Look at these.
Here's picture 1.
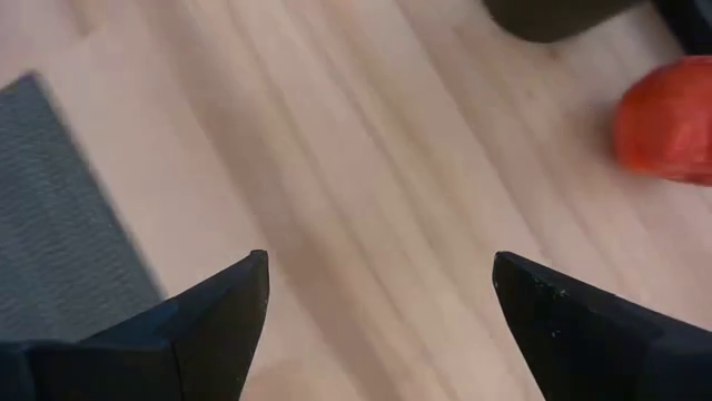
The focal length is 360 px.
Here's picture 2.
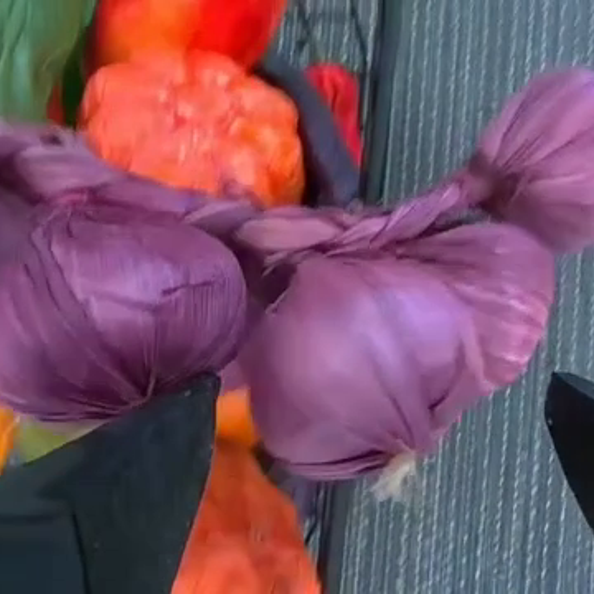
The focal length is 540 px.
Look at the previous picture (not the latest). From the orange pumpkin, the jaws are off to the left as seen in the photo.
